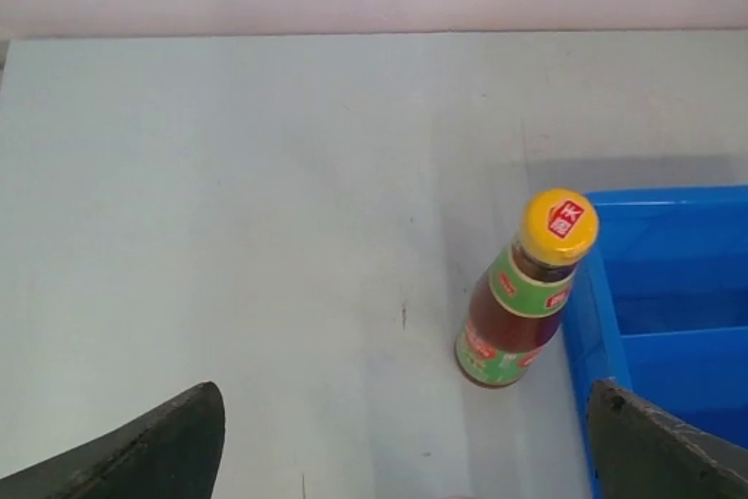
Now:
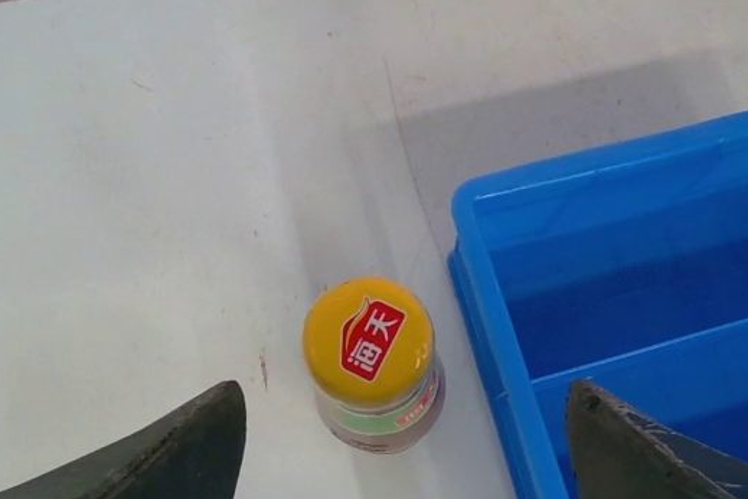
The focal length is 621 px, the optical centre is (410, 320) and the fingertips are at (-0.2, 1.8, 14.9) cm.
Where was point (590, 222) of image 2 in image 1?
[661, 252]
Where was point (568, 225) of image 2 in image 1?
[646, 250]
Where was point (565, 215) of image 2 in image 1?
[647, 240]
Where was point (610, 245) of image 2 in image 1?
[674, 274]
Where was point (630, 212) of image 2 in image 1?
[692, 251]
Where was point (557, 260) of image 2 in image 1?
[633, 276]
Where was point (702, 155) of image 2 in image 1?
out of view
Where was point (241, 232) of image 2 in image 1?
[401, 218]
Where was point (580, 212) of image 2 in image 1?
[657, 239]
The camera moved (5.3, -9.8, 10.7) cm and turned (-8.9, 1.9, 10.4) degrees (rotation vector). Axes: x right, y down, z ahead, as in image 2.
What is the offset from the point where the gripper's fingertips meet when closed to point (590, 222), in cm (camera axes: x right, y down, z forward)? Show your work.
Match in image 1: (661, 252)
Lens distortion: small
Corrected for the turn = (661, 252) rotated by (8.9, -1.9, -10.4) degrees = (620, 110)
Parallax in y = 110 − 222 = -112 px
Pixels from centre = 110 − 320 = -210 px
Depth = (focal length × move down − pixels from centre × move ahead) / parallax = (621 × (-9.8) − (-210) × 10.7) / (-112) = (-6085.8 − (-2247)) / (-112) = -3838.8 / (-112) = 34.3 cm
Right of the camera = (x − centre x) × depth / focal length = (590 − 410) × 34.3 / 621 = 9.9 cm
Down from the camera = (y − centre y) × depth / focal length = (222 − 320) × 34.3 / 621 = -5.4 cm
Offset = (right, down, depth) − fingertips = (9.9, -5.4, 34.3) − (-0.2, 1.8, 14.9) = (10.1, -7.2, 19.4) cm
Between the fingers? no
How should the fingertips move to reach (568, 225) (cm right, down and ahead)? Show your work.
Match in image 1: (646, 250)
Lens distortion: small
Corrected for the turn = (646, 250) rotated by (8.9, -1.9, -10.4) degrees = (605, 110)
Parallax in y = 110 − 225 = -115 px
Pixels from centre = 110 − 320 = -210 px
Depth = (focal length × move down − pixels from centre × move ahead) / parallax = (621 × (-9.8) − (-210) × 10.7) / (-115) = (-6085.8 − (-2247)) / (-115) = -3838.8 / (-115) = 33.4 cm
Right of the camera = (x − centre x) × depth / focal length = (568 − 410) × 33.4 / 621 = 8.5 cm
Down from the camera = (y − centre y) × depth / focal length = (225 − 320) × 33.4 / 621 = -5.1 cm
Offset = (right, down, depth) − fingertips = (8.5, -5.1, 33.4) − (-0.2, 1.8, 14.9) = (8.7, -6.9, 18.5) cm
Between the fingers? no
